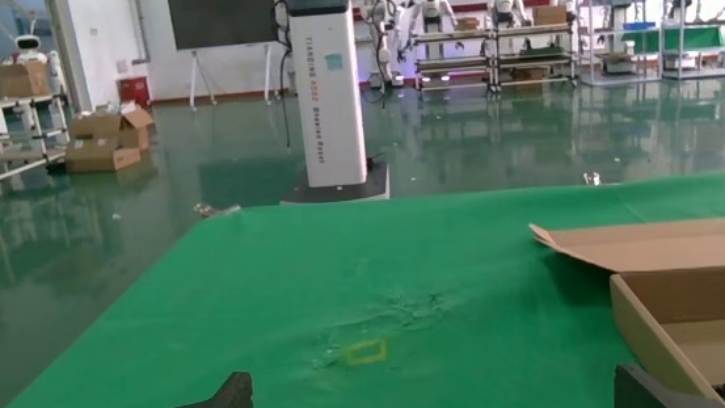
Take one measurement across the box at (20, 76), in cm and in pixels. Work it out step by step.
Real size: about 28.2 cm
Endpoints: (19, 64), (22, 97)
Apparent size = sqrt((22 - 19)^2 + (97 - 64)^2) = 33 px
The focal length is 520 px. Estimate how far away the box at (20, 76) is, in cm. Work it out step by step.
Distance from the camera = focal length * real size / apparent size = 520 * 28.2 / 33 = 444.4 cm
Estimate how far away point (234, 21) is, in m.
6.503
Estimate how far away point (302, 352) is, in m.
0.505
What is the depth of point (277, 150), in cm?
448.0
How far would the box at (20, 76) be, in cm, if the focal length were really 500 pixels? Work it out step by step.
Distance from the camera = focal length * real size / apparent size = 500 * 28.2 / 33 = 427.3 cm
